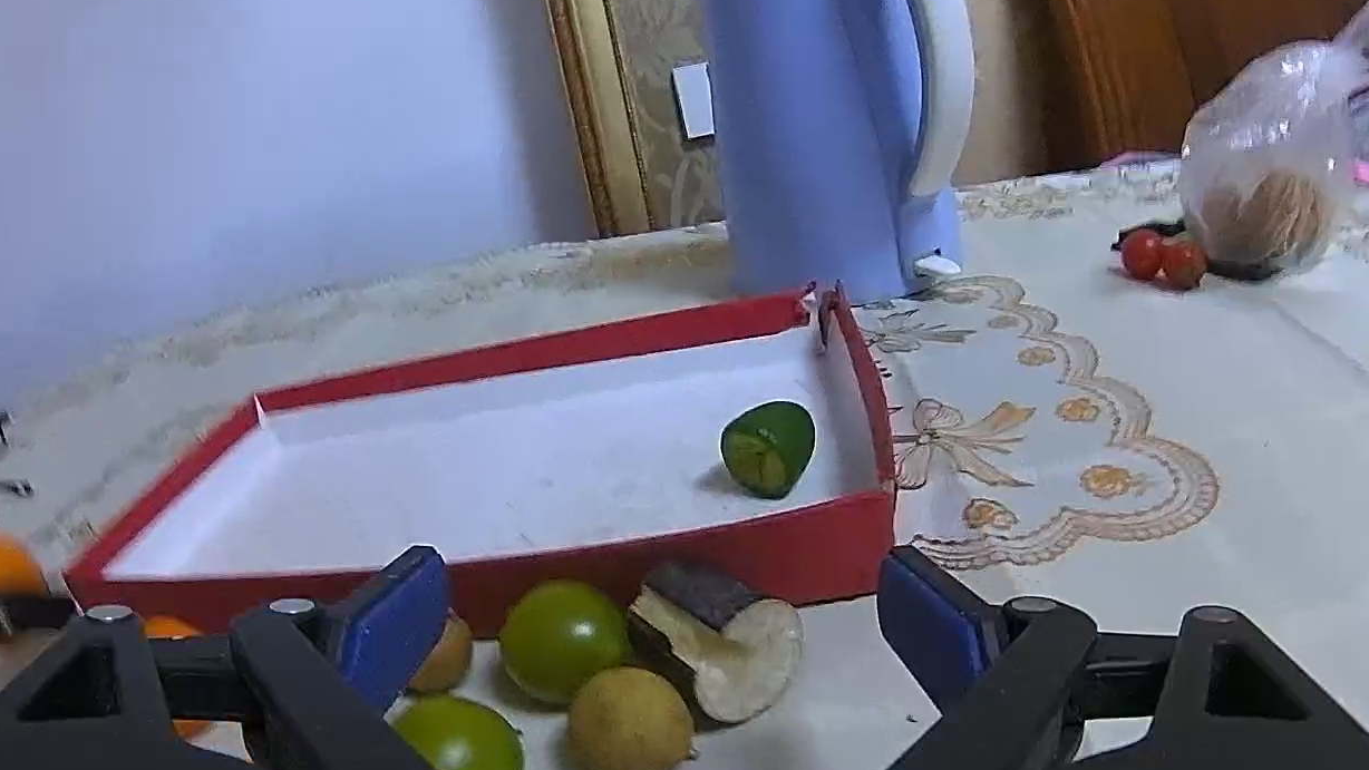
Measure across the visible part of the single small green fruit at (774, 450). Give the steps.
Real span ≈ 3.4 cm
Endpoints: (720, 450), (814, 450)
Apparent span = 814 - 720 = 94 px
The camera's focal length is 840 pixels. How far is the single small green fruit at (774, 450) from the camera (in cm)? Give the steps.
Depth = focal length · real span / apparent span = 840 · 3.4 / 94 = 30.4 cm
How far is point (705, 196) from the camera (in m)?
1.038
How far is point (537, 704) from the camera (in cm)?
22.0
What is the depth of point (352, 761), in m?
0.061
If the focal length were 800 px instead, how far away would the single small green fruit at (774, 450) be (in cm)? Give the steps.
Depth = focal length · real span / apparent span = 800 · 3.4 / 94 = 28.9 cm
